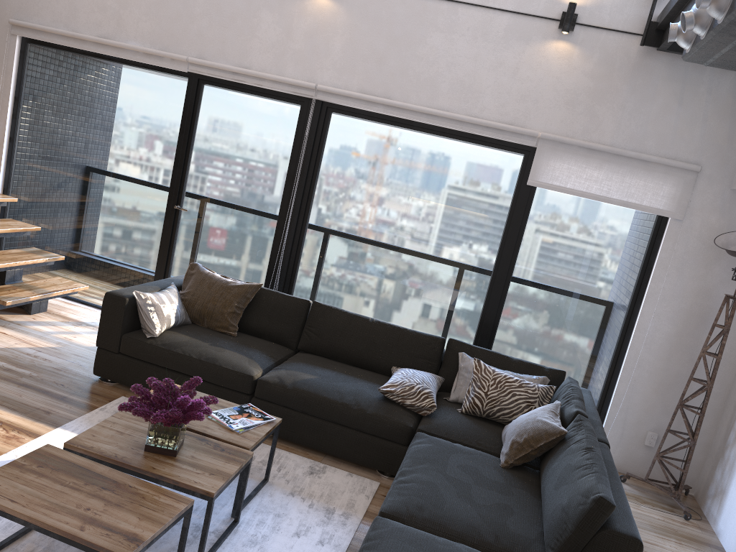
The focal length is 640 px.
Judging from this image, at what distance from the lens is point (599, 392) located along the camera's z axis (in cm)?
454

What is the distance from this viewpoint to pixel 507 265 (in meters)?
4.54

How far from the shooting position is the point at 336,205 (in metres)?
4.81

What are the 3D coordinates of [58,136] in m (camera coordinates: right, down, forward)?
(-2.56, -1.23, 5.27)

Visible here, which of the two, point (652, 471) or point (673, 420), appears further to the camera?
point (652, 471)

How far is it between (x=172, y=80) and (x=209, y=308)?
194cm

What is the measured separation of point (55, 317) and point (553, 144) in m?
3.91

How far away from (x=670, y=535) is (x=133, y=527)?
122 inches

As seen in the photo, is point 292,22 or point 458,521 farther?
point 292,22

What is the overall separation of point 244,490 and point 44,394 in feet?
5.16

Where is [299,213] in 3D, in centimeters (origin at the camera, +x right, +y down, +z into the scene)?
(-52, -55, 485)

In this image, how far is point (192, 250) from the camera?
5.14 m

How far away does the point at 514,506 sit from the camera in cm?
283

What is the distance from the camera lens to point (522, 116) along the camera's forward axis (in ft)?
14.2

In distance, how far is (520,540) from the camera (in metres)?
2.57

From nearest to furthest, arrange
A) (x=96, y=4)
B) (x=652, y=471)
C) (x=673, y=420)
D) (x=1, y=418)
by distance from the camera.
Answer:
(x=1, y=418)
(x=673, y=420)
(x=652, y=471)
(x=96, y=4)

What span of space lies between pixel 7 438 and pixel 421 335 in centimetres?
243

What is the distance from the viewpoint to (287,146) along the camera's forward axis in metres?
4.84

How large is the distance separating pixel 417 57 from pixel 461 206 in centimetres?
108

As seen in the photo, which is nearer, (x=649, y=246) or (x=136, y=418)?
(x=136, y=418)

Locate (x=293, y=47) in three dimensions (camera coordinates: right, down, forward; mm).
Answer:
(-543, -1736, 4649)

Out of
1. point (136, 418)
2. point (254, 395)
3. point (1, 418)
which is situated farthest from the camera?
point (254, 395)

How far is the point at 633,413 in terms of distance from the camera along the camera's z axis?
4421 millimetres
